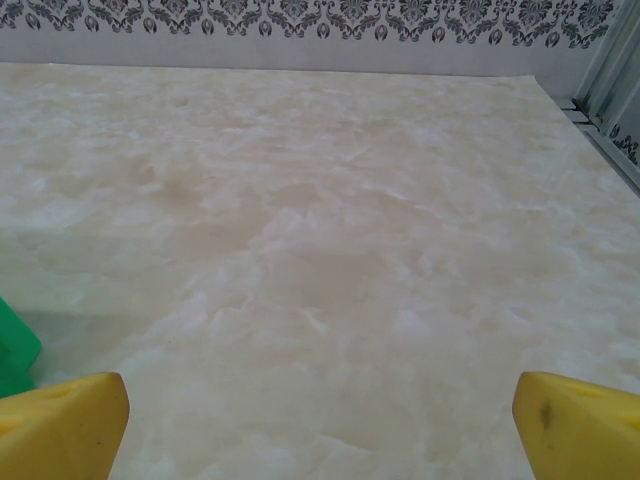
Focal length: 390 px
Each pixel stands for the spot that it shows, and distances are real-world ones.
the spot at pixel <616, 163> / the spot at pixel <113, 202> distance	0.43 m
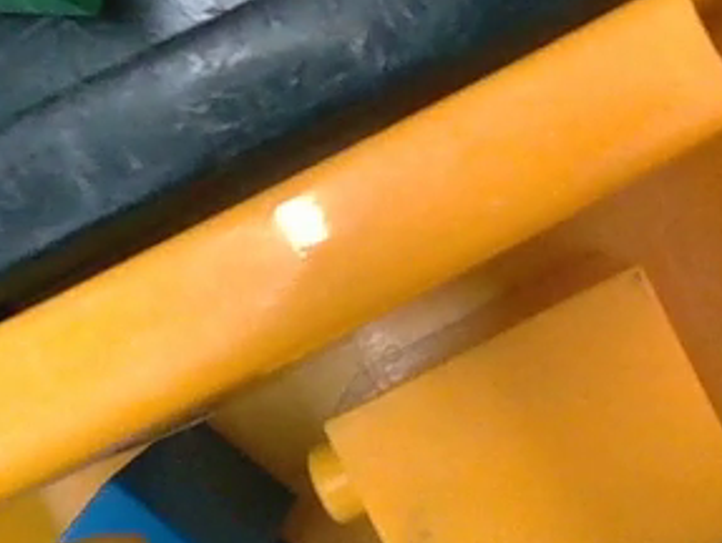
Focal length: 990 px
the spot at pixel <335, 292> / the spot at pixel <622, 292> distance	0.04 m
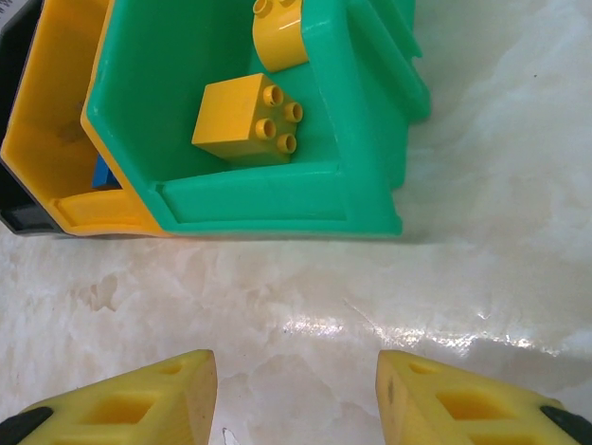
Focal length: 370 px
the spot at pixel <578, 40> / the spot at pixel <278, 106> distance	0.11 m
